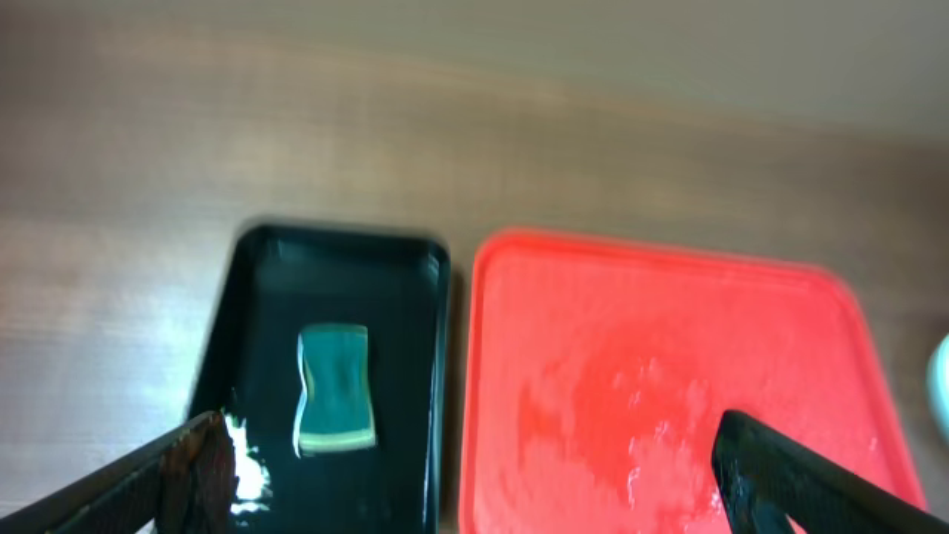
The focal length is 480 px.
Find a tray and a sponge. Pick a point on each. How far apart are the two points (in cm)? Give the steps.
Tray: pixel (312, 276), depth ≈ 44.0 cm
Sponge: pixel (334, 427), depth ≈ 36.3 cm
Gap in the image plane ≈ 12.1 cm
Depth gap = 44.0 - 36.3 = 7.7 cm
Total distance = sqrt(gap in the image plane^2 + depth gap^2) = sqrt(12.1^2 + 7.7^2) = 14.3 cm
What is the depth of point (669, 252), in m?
0.494
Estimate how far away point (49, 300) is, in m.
0.399
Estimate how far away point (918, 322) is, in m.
0.521
